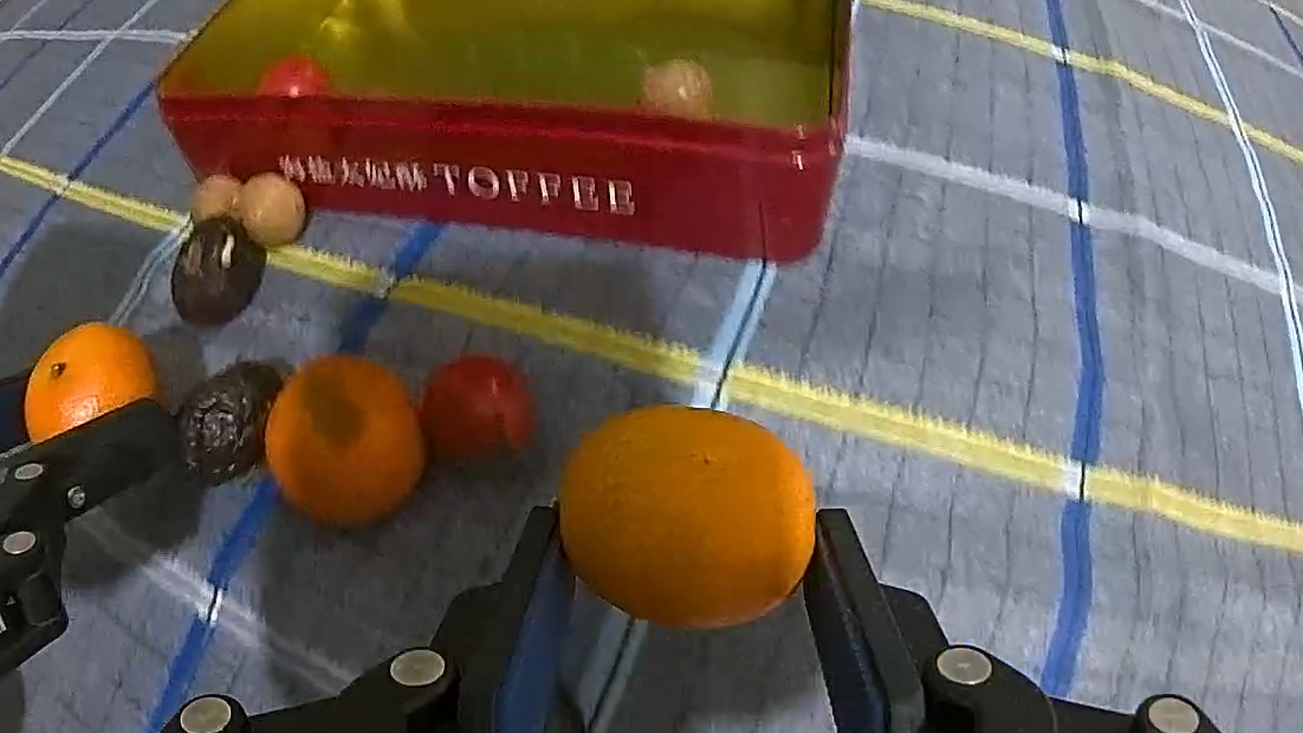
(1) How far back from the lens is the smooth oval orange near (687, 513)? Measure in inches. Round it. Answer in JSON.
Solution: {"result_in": 4}
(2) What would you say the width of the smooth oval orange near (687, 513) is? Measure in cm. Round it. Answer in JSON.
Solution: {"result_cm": 4}
